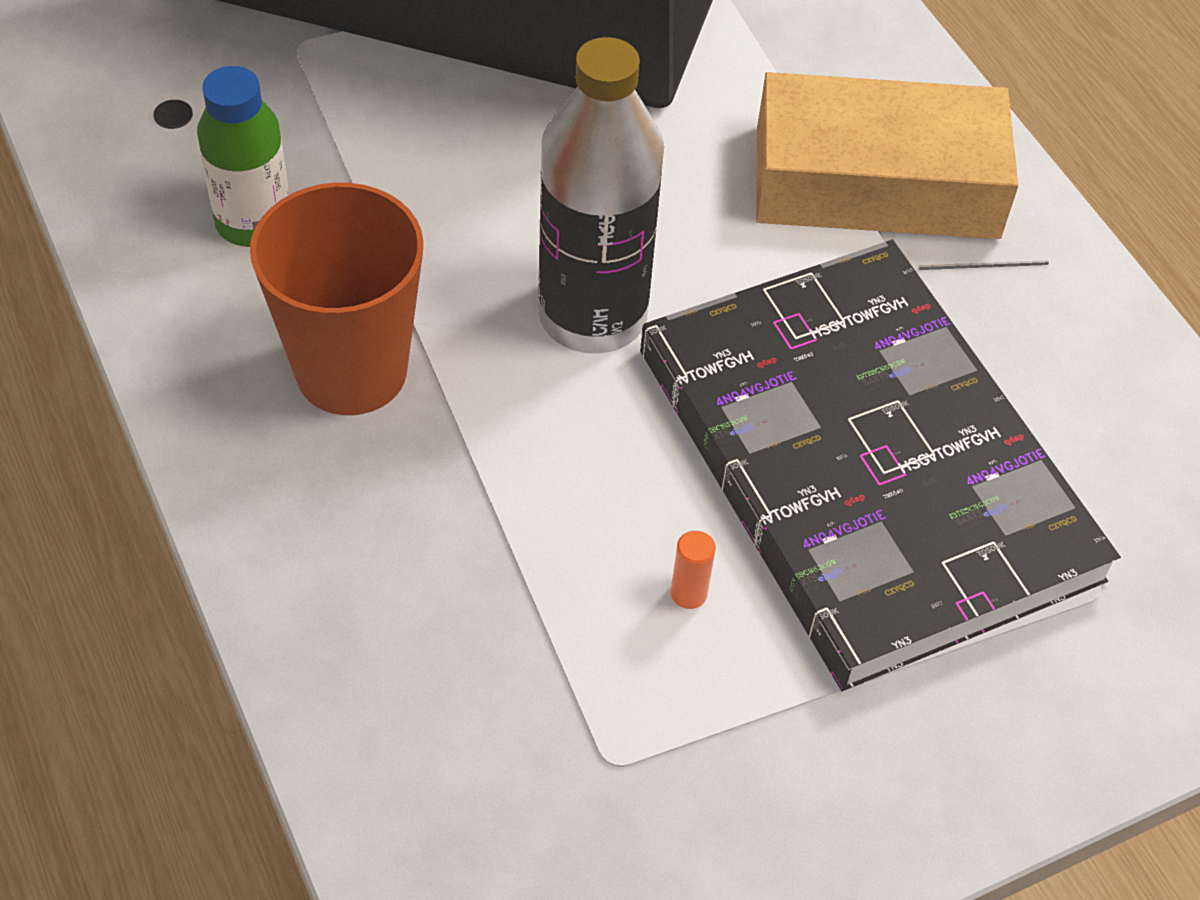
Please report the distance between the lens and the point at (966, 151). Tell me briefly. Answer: Roughly 1046 millimetres from the viewpoint.
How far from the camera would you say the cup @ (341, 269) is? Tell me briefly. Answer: 980 millimetres, roughly.
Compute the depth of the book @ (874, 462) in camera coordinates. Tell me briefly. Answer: Somewhere near 946 millimetres.
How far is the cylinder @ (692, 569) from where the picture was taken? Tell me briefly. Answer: That's 888 millimetres.
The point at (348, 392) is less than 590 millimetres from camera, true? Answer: No.
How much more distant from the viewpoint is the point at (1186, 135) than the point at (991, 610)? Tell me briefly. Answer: Depth difference is 1151 millimetres.
